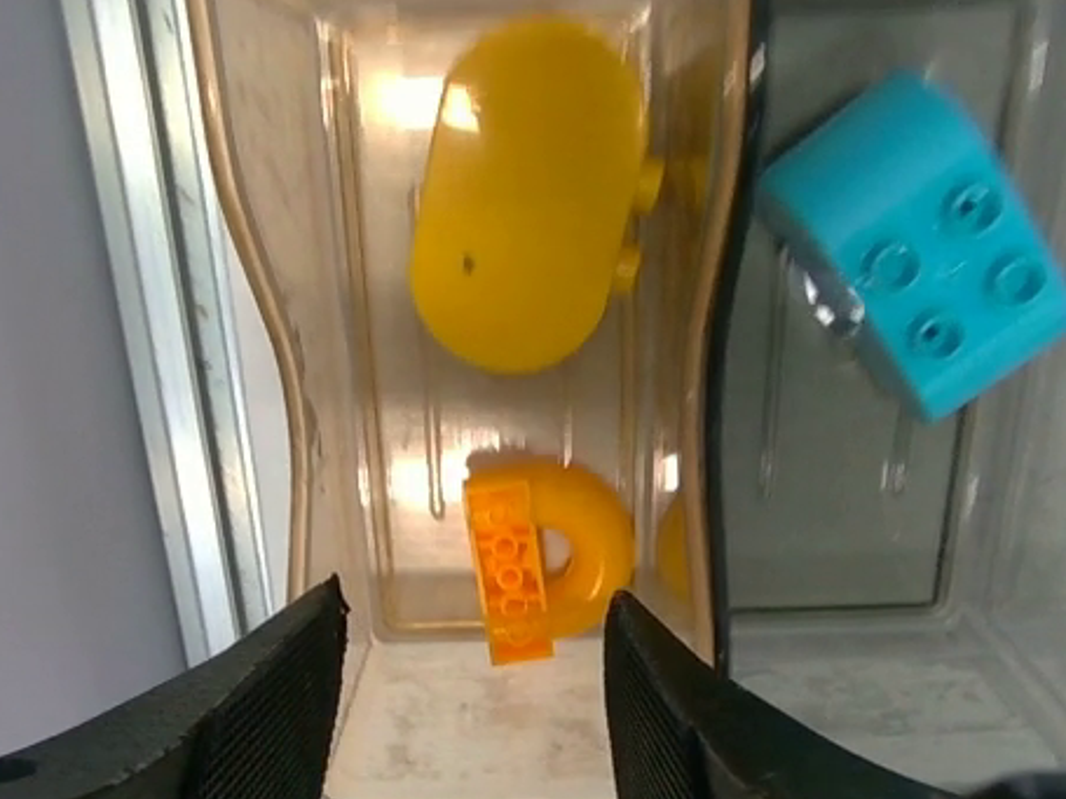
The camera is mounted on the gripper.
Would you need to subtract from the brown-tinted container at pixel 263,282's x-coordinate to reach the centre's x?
no
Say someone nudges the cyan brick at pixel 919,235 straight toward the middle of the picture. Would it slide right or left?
left
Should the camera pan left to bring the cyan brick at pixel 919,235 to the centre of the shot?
no
